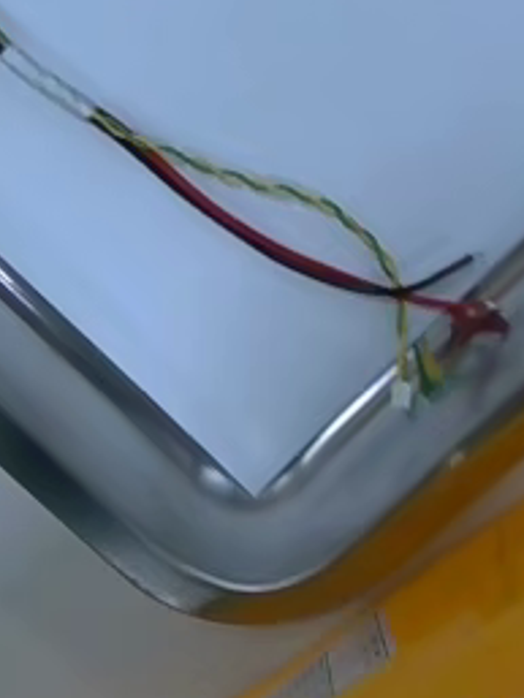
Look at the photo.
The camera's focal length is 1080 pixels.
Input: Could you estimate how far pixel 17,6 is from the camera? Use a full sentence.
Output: Looking through the camera, pixel 17,6 is about 231 millimetres away.
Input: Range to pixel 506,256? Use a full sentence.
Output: By my estimate, pixel 506,256 is 243 millimetres from the camera.
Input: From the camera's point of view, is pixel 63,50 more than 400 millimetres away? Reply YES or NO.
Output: NO
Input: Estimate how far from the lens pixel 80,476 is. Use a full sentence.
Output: Pixel 80,476 lies at roughly 236 millimetres from the camera.
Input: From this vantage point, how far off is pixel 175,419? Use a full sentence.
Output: The estimated depth of pixel 175,419 from the camera is 261 millimetres.
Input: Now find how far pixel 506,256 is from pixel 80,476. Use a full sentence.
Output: As the crow flies, pixel 80,476 to pixel 506,256 is 106 millimetres.
